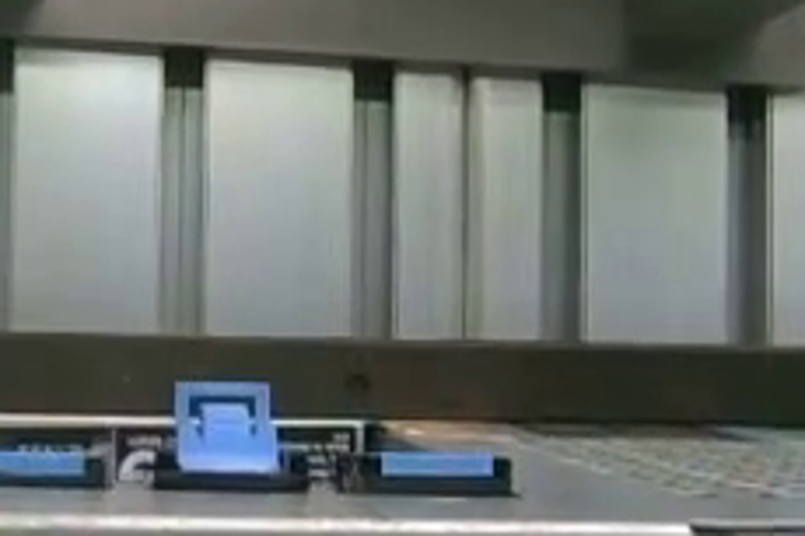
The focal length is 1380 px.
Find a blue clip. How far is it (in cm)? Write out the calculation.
Location: (225, 422)
Edges: (176, 429), (274, 429)
Span in the image = 274 - 176 = 98 px
Real span: about 1.1 cm
Depth = focal length * real span / span in the image = 1380 * 1.1 / 98 = 15.5 cm
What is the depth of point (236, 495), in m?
0.131
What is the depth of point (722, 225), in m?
0.291
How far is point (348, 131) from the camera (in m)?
0.289
